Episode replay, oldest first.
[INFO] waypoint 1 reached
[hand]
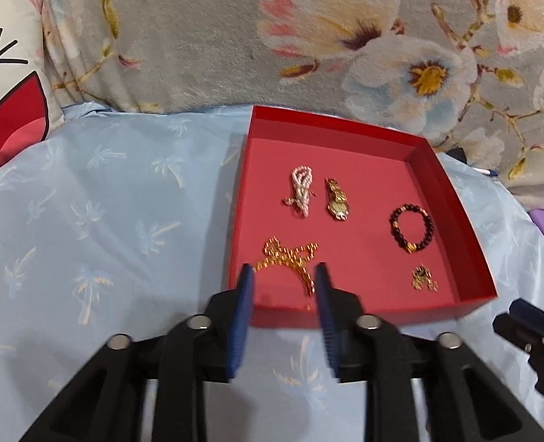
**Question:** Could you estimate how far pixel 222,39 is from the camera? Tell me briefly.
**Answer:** 12.0 inches or so.

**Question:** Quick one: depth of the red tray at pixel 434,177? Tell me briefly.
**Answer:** Close to 12.0 inches.

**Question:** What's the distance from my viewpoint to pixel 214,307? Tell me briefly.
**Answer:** The camera is 3.6 inches from pixel 214,307.

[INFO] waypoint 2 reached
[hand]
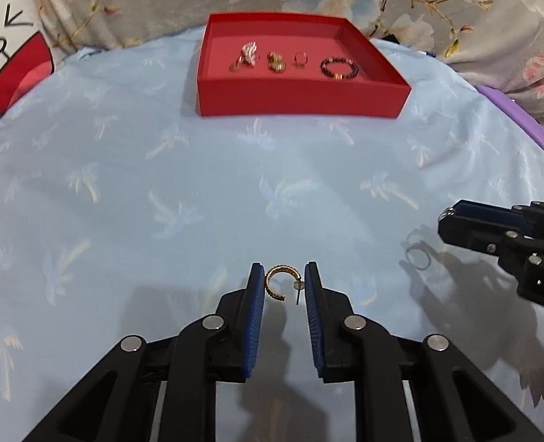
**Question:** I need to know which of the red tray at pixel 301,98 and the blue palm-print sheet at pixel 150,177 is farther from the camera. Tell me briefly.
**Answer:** the red tray

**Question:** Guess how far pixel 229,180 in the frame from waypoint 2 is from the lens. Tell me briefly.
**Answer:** Close to 8.3 inches.

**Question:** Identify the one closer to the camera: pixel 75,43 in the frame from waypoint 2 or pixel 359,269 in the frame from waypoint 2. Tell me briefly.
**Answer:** Pixel 359,269 in the frame from waypoint 2, by the look of it.

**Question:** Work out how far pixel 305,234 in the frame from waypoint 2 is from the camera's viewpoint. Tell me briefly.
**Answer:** 7.3 inches from the camera.

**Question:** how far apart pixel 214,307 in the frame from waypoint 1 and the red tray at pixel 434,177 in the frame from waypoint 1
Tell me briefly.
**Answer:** It comes to 12.7 inches.

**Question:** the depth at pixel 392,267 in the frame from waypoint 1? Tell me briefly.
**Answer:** Approximately 9.9 inches.

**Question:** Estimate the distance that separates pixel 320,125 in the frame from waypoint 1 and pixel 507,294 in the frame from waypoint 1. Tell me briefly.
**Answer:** Looks like 13.5 inches.

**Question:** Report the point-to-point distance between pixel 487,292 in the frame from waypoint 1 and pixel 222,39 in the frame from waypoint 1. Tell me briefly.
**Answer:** About 17.0 inches, straight-line.

